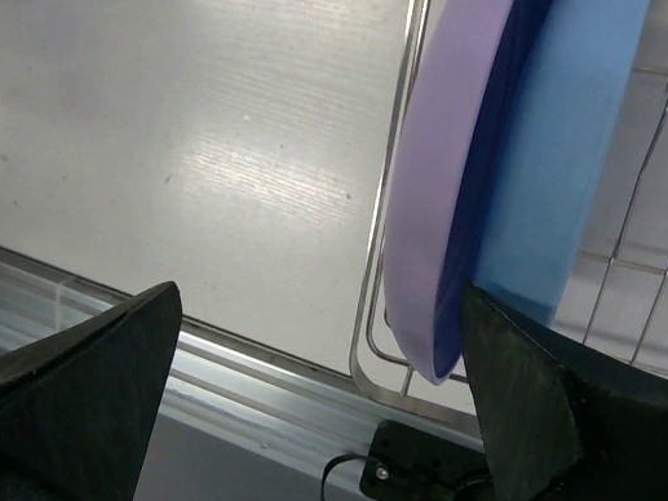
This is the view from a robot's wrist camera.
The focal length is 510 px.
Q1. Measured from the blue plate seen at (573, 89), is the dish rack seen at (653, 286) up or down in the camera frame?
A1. down

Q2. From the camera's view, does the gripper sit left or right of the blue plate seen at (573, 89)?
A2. left

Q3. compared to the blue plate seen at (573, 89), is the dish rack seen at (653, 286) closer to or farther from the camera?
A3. farther

